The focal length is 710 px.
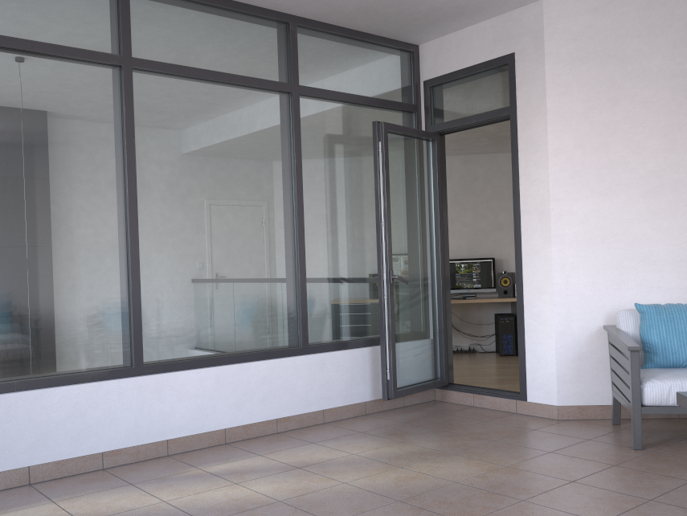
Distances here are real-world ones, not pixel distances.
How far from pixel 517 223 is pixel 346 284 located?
4.34 feet

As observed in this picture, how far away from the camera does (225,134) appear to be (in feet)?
15.4

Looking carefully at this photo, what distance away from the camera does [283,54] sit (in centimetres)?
503

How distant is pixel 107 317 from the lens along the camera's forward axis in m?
4.15

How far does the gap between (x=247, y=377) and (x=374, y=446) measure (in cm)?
96

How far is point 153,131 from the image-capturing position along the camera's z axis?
4384 mm

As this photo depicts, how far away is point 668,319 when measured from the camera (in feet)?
14.5

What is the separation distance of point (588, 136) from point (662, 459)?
2194 mm

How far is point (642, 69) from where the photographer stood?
4.88 metres

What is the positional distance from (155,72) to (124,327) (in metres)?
1.57

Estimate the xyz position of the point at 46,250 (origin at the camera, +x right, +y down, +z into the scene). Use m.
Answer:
(-1.65, -0.04, 3.95)

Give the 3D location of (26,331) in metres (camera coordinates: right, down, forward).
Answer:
(-1.73, 0.40, 3.86)

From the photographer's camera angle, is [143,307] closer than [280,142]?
Yes

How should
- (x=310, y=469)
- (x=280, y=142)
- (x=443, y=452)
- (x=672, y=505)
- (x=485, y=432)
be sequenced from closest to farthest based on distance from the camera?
(x=672, y=505) → (x=310, y=469) → (x=443, y=452) → (x=485, y=432) → (x=280, y=142)

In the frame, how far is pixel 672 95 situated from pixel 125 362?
3965 millimetres

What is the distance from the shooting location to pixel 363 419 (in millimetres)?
5160

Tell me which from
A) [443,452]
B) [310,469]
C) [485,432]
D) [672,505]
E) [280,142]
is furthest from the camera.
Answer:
[280,142]

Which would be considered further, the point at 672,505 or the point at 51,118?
the point at 51,118

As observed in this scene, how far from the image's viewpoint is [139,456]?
13.7 feet

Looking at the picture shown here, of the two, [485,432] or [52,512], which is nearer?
[52,512]

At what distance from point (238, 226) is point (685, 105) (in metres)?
3.12

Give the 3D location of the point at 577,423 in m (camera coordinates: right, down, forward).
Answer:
(1.57, 1.11, 4.76)

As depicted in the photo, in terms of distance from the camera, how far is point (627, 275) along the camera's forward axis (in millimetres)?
4867
